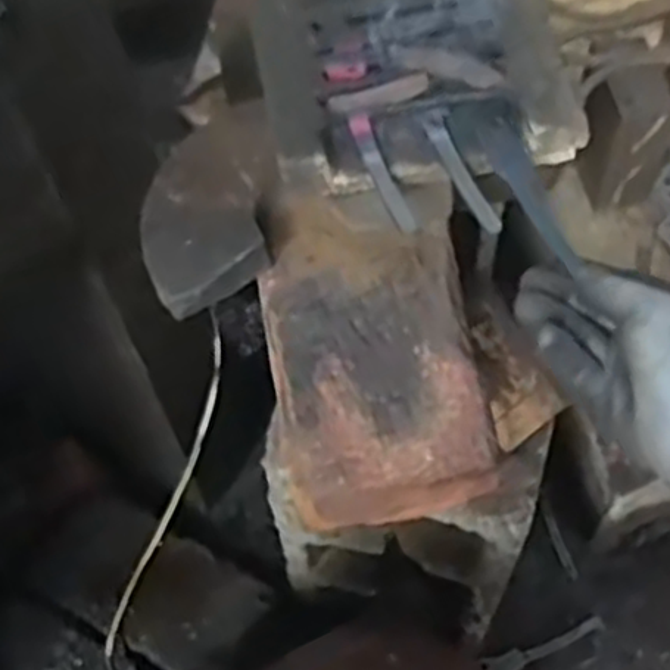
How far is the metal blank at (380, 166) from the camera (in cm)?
52.6
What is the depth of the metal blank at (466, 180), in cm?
52.9
